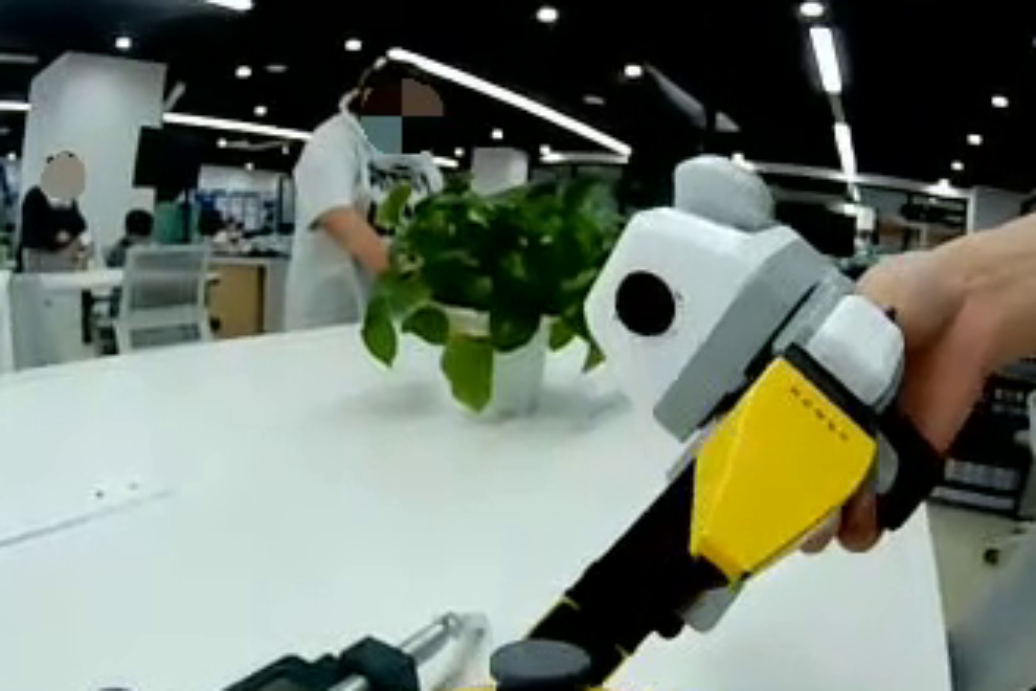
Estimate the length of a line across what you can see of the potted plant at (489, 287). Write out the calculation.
True span ≈ 24.5 cm
Endpoints: (474, 409), (501, 197)
Apparent span = √((501 - 474)² + (409 - 197)²) = 214 px
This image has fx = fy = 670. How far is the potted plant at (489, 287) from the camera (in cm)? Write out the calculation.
Depth = focal length × true span / apparent span = 670 × 24.5 / 214 = 76.7 cm
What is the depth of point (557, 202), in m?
0.758
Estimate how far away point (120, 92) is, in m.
4.167
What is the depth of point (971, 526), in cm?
227.5
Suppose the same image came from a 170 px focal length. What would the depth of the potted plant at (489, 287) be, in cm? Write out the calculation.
Depth = focal length × true span / apparent span = 170 × 24.5 / 214 = 19.5 cm
